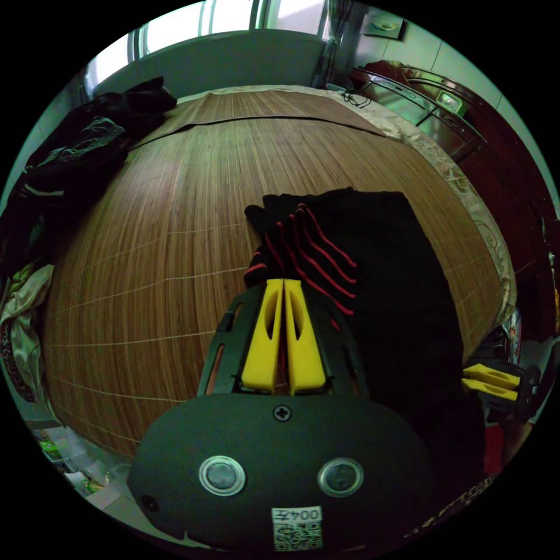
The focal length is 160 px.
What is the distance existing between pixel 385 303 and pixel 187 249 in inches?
11.18

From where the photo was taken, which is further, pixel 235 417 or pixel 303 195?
pixel 303 195

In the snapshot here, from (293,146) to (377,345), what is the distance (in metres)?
0.464

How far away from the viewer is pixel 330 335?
0.260 ft

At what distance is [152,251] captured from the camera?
0.685 feet

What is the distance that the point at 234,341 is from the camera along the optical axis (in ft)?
0.245

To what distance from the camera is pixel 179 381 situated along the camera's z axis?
0.519 feet

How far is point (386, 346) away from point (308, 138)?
21.00 inches

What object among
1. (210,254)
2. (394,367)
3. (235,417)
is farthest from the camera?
(210,254)

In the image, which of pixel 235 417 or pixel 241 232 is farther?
pixel 241 232

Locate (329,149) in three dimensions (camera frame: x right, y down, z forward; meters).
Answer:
(0.132, -0.368, 0.346)

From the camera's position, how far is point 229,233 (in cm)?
23.2

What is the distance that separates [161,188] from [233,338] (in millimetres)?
368

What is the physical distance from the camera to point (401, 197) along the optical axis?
26.2 centimetres

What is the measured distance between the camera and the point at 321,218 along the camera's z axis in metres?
0.226

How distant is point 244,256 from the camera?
0.222m

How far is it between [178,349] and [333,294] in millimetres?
204

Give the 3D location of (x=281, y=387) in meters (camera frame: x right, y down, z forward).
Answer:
(0.000, 0.117, 0.167)

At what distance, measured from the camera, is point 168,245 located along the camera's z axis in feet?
0.703

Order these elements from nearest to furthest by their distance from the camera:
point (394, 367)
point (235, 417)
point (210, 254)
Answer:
point (235, 417), point (394, 367), point (210, 254)

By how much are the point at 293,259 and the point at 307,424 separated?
18.2 cm

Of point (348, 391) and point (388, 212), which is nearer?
point (348, 391)

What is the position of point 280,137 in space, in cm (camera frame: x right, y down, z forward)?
(-0.3, -40.3, 34.3)
